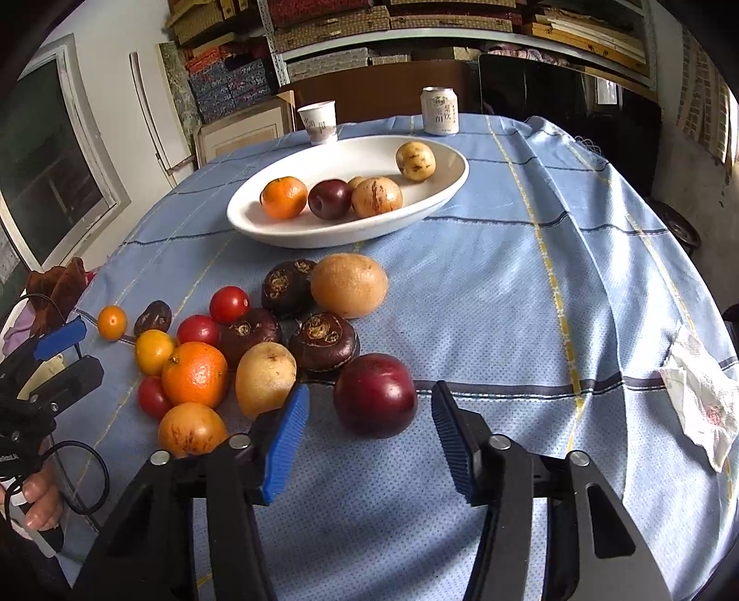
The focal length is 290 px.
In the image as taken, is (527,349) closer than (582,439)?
No

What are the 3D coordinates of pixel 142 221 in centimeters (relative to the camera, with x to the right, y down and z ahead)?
(-46.8, -19.1, 41.7)

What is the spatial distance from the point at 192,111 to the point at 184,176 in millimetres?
430

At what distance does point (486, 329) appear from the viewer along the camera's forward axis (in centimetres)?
16.3

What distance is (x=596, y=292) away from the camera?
15.1cm

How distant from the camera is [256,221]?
26.2cm

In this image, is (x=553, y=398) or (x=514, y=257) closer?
(x=553, y=398)

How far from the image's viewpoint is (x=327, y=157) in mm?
349

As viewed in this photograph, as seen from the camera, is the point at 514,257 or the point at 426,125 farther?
the point at 426,125

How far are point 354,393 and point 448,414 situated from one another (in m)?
0.043

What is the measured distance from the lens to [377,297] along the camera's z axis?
16.5 centimetres

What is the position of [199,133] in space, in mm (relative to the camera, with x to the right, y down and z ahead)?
(-975, -1033, 1152)

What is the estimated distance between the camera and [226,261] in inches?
10.02

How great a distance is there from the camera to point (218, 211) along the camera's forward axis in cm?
35.0

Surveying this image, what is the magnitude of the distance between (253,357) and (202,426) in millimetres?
45

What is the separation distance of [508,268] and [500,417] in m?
0.114

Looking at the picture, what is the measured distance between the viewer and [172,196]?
46.6cm
